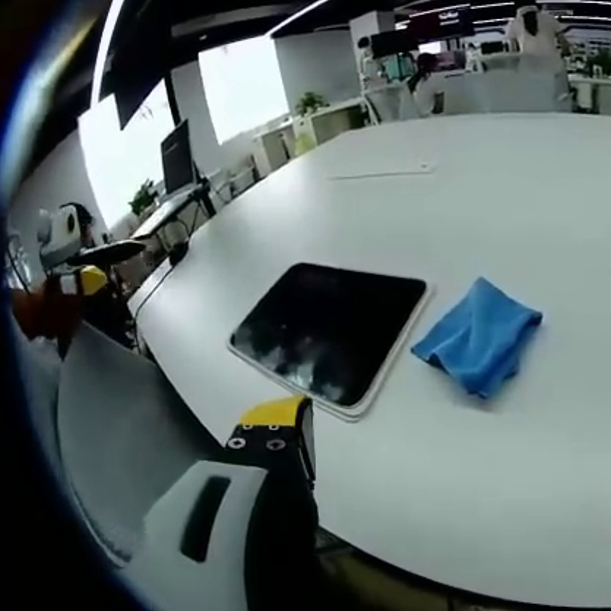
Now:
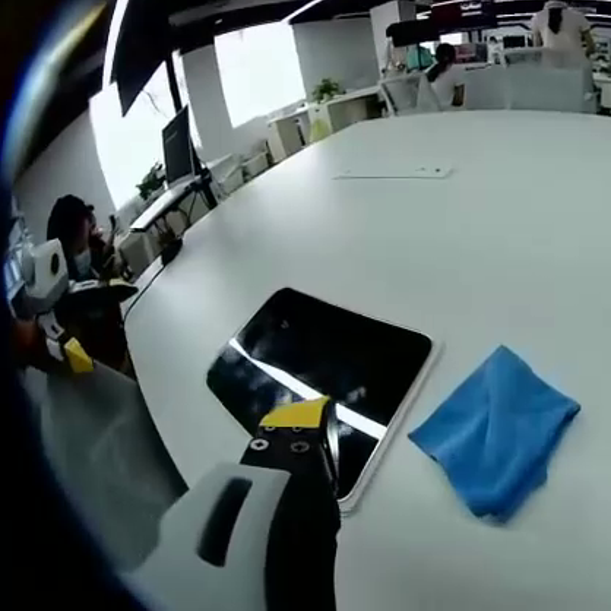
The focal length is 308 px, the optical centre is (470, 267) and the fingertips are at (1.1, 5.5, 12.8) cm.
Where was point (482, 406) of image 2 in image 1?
[466, 320]
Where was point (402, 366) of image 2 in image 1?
[401, 304]
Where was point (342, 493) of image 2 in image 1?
[355, 400]
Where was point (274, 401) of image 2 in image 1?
[293, 346]
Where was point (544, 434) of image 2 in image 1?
[513, 332]
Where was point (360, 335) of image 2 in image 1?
[364, 288]
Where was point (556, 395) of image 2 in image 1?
[522, 307]
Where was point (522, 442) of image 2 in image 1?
[496, 339]
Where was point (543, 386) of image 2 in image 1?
[512, 303]
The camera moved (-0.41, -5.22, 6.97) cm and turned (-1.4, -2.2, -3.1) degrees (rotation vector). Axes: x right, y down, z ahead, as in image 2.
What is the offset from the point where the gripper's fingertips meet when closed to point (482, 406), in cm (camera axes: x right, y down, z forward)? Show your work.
In image 1: (466, 320)
Lens distortion: too large to triangulate
Depth by eye ≈ 19.1 cm
Right of the camera ≈ 0.8 cm
Down from the camera ≈ 9.3 cm
From the fingertips = (right, down, depth) - fingertips = (0.8, 9.3, 19.1) - (1.1, 5.5, 12.8) = (-0.3, 3.8, 6.3) cm
Would the fingertips close on that exact spot? no
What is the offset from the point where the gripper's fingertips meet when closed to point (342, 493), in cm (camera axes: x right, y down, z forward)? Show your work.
In image 1: (355, 400)
Lens distortion: too large to triangulate
Depth by eye ≈ 14.8 cm
Right of the camera ≈ -8.4 cm
Down from the camera ≈ 14.8 cm
From the fingertips = (right, down, depth) - fingertips = (-8.4, 14.8, 14.8) - (1.1, 5.5, 12.8) = (-9.5, 9.3, 2.0) cm
Would the fingertips close on that exact spot? no
